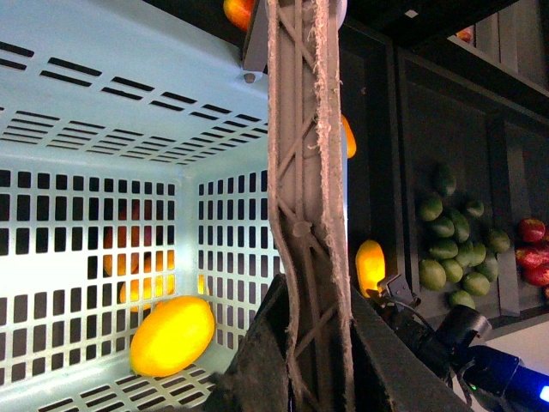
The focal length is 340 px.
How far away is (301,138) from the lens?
0.257 ft

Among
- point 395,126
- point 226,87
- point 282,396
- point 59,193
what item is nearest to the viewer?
point 282,396

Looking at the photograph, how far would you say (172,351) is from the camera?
32.3cm

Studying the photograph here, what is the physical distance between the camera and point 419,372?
0.060m

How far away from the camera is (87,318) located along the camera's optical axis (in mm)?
320

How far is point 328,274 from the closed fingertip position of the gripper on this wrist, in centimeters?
2.9

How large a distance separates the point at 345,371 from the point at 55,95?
0.709 ft

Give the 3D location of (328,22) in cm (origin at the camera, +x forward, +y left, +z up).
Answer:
(8.1, -1.3, 4.5)

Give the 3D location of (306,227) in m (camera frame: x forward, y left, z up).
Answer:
(0.075, -0.007, -0.004)

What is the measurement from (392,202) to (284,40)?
2.420ft

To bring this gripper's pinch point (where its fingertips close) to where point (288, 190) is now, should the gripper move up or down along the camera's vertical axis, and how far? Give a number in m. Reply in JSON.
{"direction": "up", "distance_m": 0.026}

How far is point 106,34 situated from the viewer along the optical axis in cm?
15.3

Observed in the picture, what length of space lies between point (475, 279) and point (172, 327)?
0.859m

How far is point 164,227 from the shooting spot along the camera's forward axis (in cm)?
36.7

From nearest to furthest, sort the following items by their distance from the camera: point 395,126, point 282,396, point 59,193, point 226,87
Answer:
point 282,396
point 226,87
point 59,193
point 395,126

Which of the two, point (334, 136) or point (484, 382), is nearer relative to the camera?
point (334, 136)

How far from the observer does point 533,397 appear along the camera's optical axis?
31.2 centimetres

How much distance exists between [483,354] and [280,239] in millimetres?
393

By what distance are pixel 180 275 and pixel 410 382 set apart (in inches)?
13.41

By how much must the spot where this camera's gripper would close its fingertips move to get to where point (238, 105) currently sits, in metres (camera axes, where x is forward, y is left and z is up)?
(0.123, 0.032, 0.090)

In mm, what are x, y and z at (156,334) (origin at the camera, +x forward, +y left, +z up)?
(325, 112, -118)

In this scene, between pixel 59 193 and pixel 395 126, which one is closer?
pixel 59 193

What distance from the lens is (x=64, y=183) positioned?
309 millimetres

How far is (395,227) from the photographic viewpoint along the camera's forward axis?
0.755m

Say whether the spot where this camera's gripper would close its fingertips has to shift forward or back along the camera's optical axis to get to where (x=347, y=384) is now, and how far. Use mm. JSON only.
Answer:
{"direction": "back", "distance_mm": 30}

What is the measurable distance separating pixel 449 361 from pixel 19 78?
444 mm

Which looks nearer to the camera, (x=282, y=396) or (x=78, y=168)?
(x=282, y=396)
